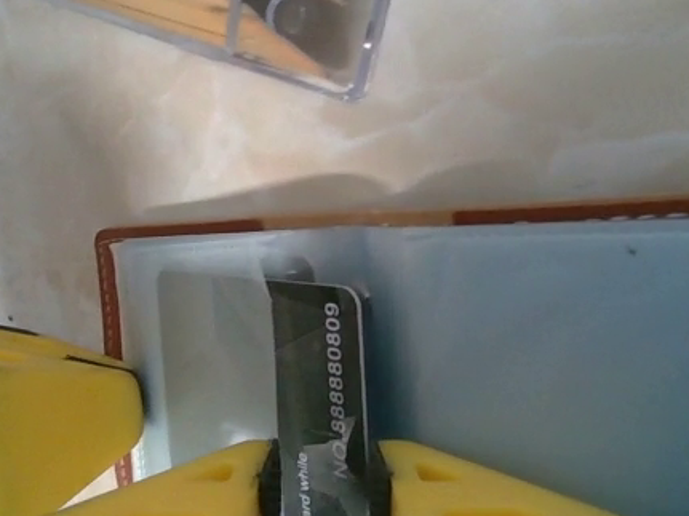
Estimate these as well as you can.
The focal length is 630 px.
Input: Give me the depth of the bluish page seen at x=579, y=371. Roughly is fine. Reply in plain English.
Output: Around 8 cm.
Input: Give me the depth of the black credit card seen at x=318, y=371. Roughly is fine. Reply in plain English.
Output: Around 10 cm.
Input: Give me the depth of the spot at x=665, y=350. Roughly is fine. Reply in plain English.
Output: Around 7 cm.
Input: Give me the depth of the spot at x=632, y=267. Roughly is fine. Reply in plain English.
Output: Around 7 cm.
Input: Give me the depth of the spot at x=200, y=24. Roughly is fine. Reply in plain English.
Output: Around 10 cm.
Input: Give me the depth of the spot at x=143, y=468. Roughly is fine. Reply in plain English.
Output: Around 14 cm.
Input: Depth estimate for the spot at x=609, y=71, please. Roughly is fine. Reply in plain English.
Output: Somewhere near 8 cm.
Input: Estimate depth: the spot at x=526, y=302. Roughly is fine. Reply in plain English.
Output: Roughly 8 cm.
